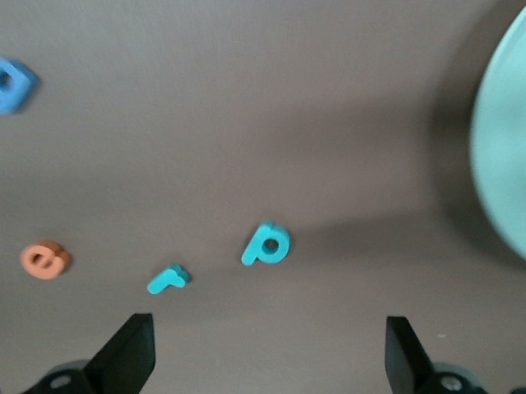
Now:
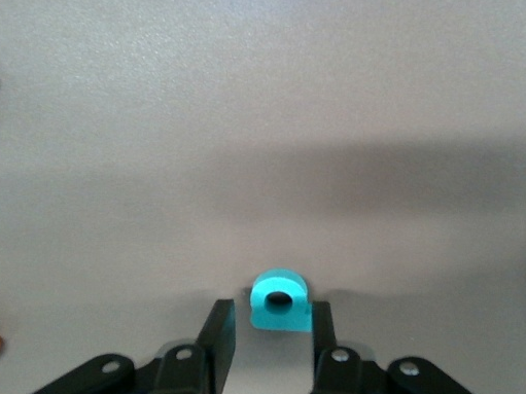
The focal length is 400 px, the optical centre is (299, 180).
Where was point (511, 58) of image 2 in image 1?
[379, 22]
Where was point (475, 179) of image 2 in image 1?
[367, 107]
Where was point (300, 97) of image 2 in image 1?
[243, 66]
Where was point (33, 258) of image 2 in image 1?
[82, 198]
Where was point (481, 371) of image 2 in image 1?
[391, 237]
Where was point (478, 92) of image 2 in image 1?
[360, 48]
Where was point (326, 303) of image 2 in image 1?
on the gripper
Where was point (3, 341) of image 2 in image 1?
[72, 257]
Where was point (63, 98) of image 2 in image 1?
[85, 86]
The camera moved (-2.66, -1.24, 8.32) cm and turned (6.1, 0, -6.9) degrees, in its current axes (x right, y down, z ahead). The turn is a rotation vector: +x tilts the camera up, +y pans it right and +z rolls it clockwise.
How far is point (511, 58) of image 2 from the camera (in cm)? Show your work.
Match in image 1: (379, 22)
Lens distortion: small
Without the rotation = (379, 22) rotated by (-6.1, 0, 6.9) degrees = (392, 80)
Parallax in x = 392 − 511 = -119 px
Pixels from centre = 392 − 299 = 93 px
Depth = (focal length × move right − pixels from centre × move ahead) ÷ parallax = (400 × (-2.66) − 93 × 8.32) ÷ (-119) = (-1064 − 773.76) ÷ (-119) = -1837.76 ÷ (-119) = 15.4 cm
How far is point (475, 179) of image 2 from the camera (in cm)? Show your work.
Match in image 1: (367, 107)
Lens distortion: small
Without the rotation = (367, 107) rotated by (-6.1, 0, 6.9) degrees = (372, 159)
Parallax in x = 372 − 475 = -103 px
Pixels from centre = 372 − 299 = 73 px
Depth = (focal length × move right − pixels from centre × move ahead) ÷ parallax = (400 × (-2.66) − 73 × 8.32) ÷ (-103) = (-1064 − 607.36) ÷ (-103) = -1671.36 ÷ (-103) = 16.2 cm
